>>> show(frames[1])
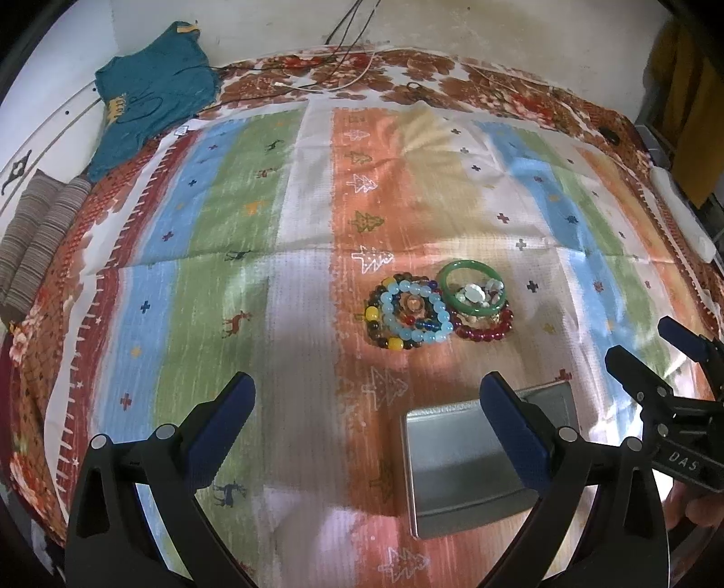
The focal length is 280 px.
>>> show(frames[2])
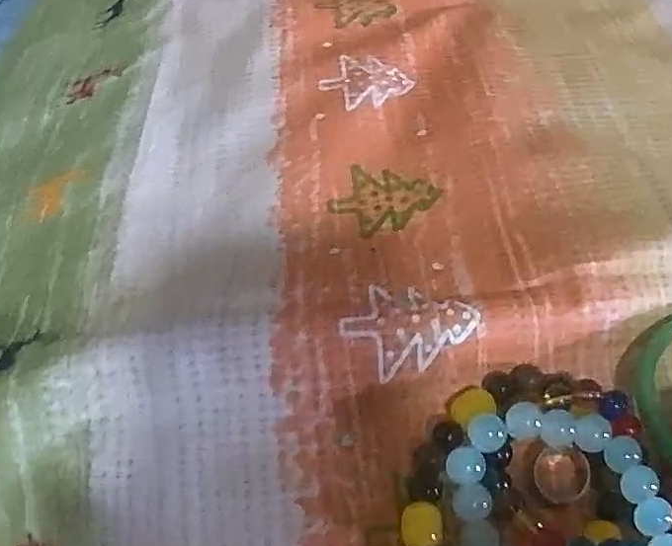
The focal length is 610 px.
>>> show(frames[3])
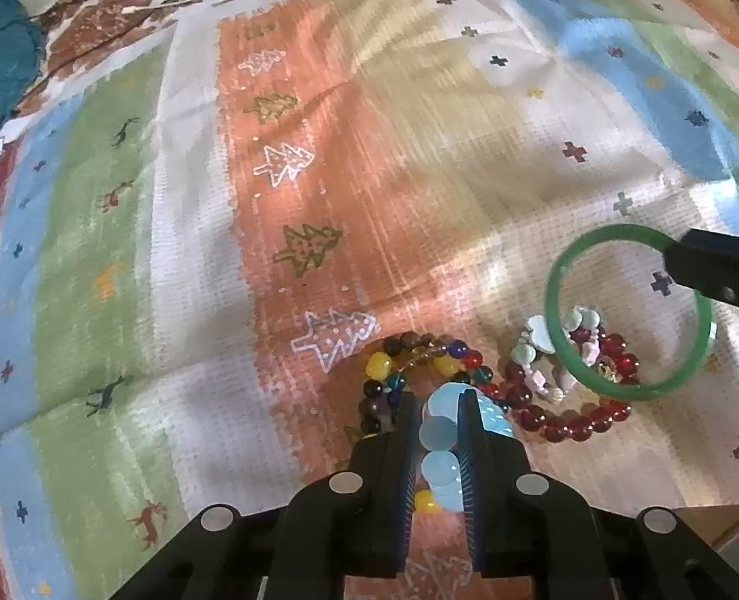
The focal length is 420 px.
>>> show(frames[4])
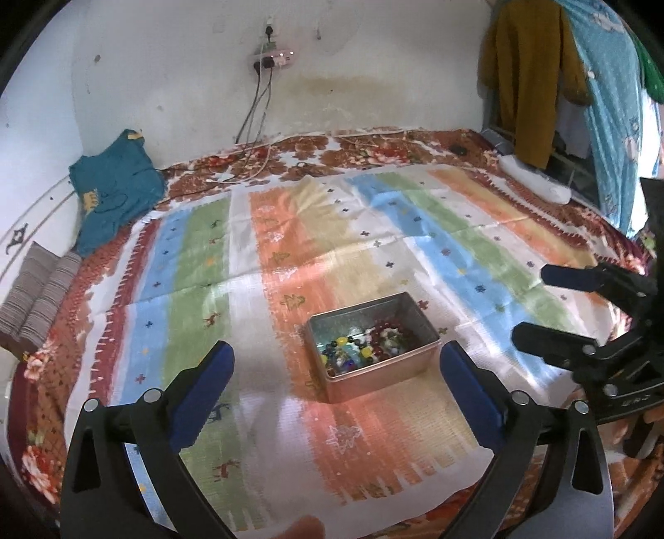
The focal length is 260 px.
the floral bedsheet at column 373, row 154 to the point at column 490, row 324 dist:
0.83 m
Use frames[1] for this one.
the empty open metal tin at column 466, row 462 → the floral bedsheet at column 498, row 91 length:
0.89 m
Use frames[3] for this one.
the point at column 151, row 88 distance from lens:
0.33 m
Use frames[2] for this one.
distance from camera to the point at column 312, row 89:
0.27 m
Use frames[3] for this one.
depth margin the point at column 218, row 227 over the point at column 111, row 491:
0.06 m
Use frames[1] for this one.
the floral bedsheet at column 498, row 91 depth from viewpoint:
0.58 m
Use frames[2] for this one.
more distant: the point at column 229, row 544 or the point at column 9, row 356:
the point at column 9, row 356
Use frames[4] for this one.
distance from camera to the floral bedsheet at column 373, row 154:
0.94 m
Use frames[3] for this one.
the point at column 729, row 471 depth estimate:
0.15 m
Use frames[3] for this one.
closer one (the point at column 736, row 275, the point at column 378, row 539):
the point at column 378, row 539
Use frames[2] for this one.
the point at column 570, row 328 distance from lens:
0.19 m
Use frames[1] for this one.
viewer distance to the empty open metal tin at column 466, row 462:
0.19 m
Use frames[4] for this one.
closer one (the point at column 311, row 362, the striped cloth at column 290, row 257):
the point at column 311, row 362
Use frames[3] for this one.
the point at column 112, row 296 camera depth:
0.24 m
